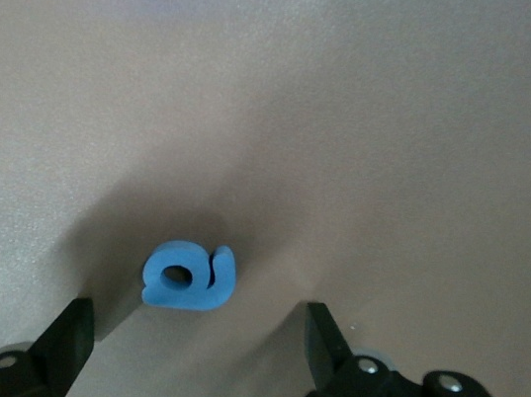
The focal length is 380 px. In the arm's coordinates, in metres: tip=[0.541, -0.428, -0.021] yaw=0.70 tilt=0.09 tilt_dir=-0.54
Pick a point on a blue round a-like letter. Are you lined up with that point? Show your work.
Blue round a-like letter: at (188, 279)
Spot straight below the gripper: (199, 322)
Error right in the picture ≈ -0.003 m
Error up in the picture ≈ 0.027 m
Picture right, in the arm's axes = (cos(yaw), sin(yaw)) = (cos(0.70), sin(0.70)) = (0.765, 0.644)
Picture up, in the arm's axes = (-sin(yaw), cos(yaw)) = (-0.644, 0.765)
Move = error right * picture right + error up * picture up = -0.003 * (0.765, 0.644) + 0.027 * (-0.644, 0.765) = (-0.020, 0.019) m
Target = tip + move = (0.541, -0.428) + (-0.020, 0.019) = (0.521, -0.409) m
Distance to move = sqrt((-0.020)^2 + 0.019^2) = 0.028 m
Lined up (within 0.02 m)? 0.028 >= 0.02, so no
